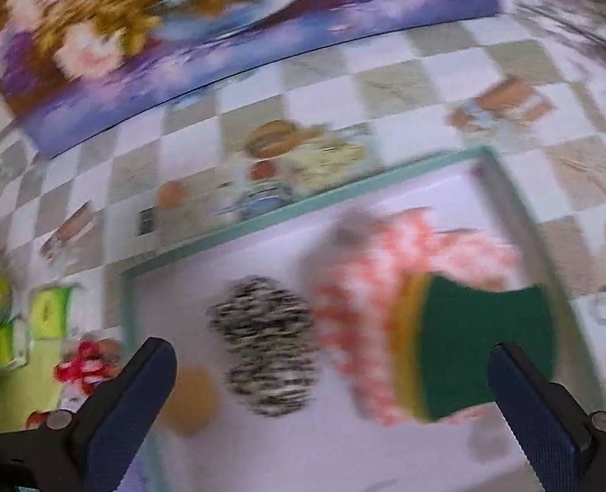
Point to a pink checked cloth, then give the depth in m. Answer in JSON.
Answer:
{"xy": [406, 265], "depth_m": 0.195}

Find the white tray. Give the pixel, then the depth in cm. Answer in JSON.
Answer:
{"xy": [497, 168], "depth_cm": 23.0}

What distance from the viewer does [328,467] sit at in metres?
0.21

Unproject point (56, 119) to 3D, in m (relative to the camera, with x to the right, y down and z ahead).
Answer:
(-0.307, -0.151, 0.366)

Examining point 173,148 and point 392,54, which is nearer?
point 392,54

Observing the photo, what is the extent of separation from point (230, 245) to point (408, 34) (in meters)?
0.27

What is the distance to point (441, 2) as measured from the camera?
11.88 inches

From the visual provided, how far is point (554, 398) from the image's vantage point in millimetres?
67

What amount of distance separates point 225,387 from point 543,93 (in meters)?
0.36

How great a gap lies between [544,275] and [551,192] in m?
0.08

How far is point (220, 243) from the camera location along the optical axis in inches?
10.62

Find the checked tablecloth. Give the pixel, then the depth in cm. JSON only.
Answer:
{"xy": [382, 77], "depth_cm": 30.9}

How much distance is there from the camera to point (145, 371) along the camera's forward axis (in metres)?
0.09

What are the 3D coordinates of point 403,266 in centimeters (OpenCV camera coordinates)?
(5.3, 1.1, 19.4)

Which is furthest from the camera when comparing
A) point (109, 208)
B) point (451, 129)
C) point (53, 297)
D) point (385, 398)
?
point (109, 208)

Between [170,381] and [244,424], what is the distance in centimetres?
15.6

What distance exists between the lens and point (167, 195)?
32.5 cm

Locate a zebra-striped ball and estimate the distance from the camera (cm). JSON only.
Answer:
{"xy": [270, 344], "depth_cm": 21.7}

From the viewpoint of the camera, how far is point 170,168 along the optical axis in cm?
33.6

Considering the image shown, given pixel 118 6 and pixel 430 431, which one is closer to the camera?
pixel 430 431

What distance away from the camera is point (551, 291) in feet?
0.65
